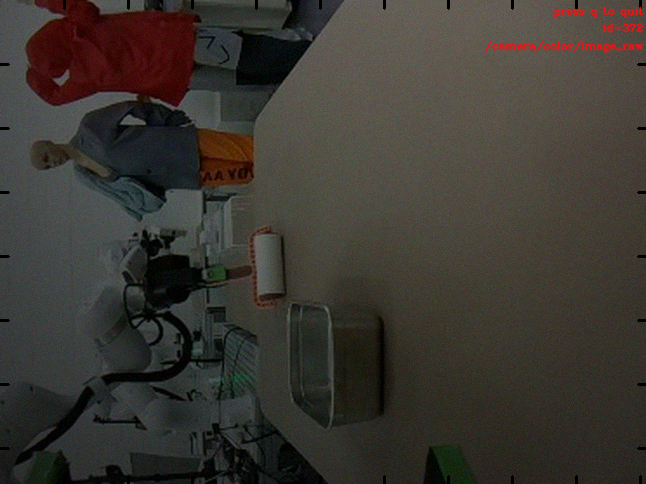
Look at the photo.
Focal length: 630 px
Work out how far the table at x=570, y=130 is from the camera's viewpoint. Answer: Approximately 34 cm.
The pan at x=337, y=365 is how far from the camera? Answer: Around 58 cm.
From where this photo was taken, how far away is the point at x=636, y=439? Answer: Estimated at 28 cm.
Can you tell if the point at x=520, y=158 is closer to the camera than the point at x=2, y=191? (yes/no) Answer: yes
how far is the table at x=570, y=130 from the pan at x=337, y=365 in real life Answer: About 33 cm apart.
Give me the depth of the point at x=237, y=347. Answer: Maybe 277 cm.
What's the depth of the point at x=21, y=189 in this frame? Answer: Looks like 404 cm.
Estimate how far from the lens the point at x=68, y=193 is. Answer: I'd estimate 414 cm.
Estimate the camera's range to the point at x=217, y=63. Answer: That's 355 cm.
